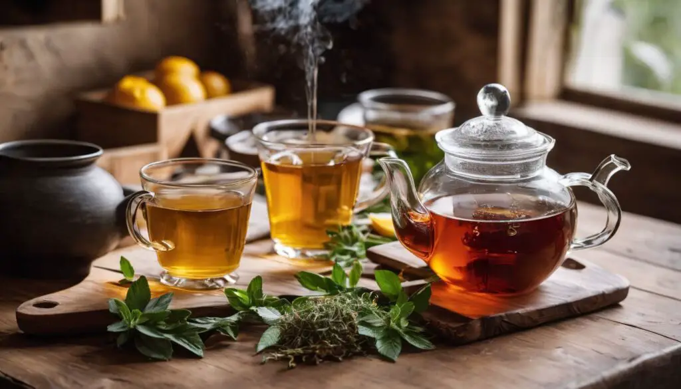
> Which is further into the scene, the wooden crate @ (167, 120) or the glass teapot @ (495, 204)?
the wooden crate
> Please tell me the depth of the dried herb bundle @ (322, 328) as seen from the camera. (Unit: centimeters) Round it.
100 cm
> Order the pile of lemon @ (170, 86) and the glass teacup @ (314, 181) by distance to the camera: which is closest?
the glass teacup
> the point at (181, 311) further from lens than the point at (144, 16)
no
